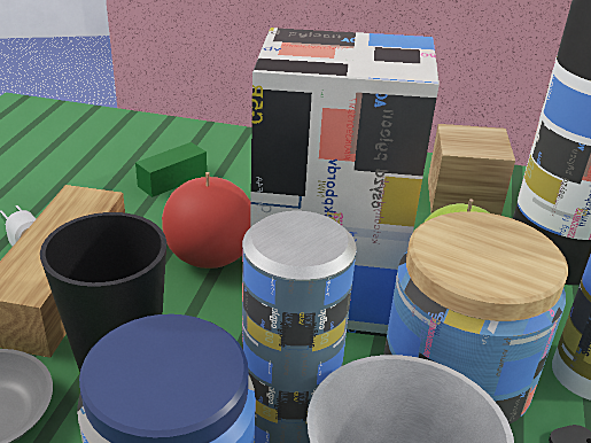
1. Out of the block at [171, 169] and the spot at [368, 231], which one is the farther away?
The block at [171, 169] is the more distant one.
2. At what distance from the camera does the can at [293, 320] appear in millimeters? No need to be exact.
I'd say 328mm.
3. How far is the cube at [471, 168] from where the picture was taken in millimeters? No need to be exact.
578mm or so.
